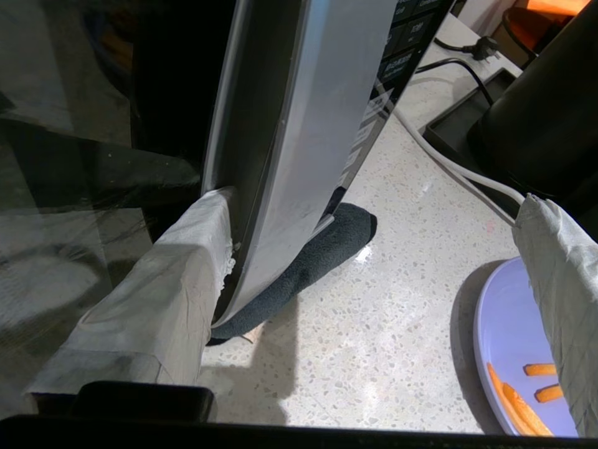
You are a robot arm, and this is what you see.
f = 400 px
How far is the spot at pixel x=477, y=184 from me, looking through this camera?
(A) 66.9 cm
(B) 215.7 cm
(C) 37.2 cm
(D) 120.1 cm
(C) 37.2 cm
What's the z-distance of the spot at pixel x=469, y=358 from the camera?
(A) 40.4 cm
(B) 27.2 cm
(B) 27.2 cm
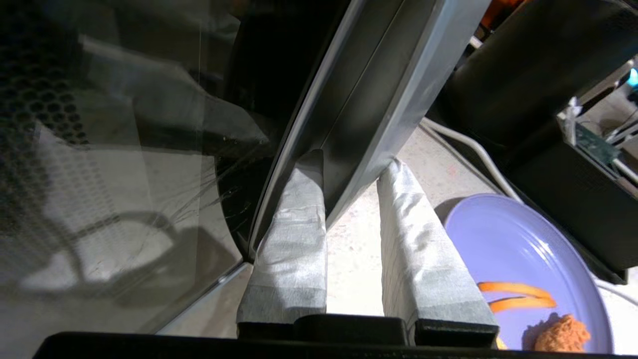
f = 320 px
How far is the spot at pixel x=598, y=321 from me, looking through this camera?
(A) 15.2 cm
(B) 43.5 cm
(C) 21.5 cm
(D) 30.6 cm
(D) 30.6 cm
What's the z-distance of the spot at pixel x=211, y=329 from the camera?
(A) 36.5 cm
(B) 11.1 cm
(C) 6.1 cm
(D) 20.1 cm
(D) 20.1 cm
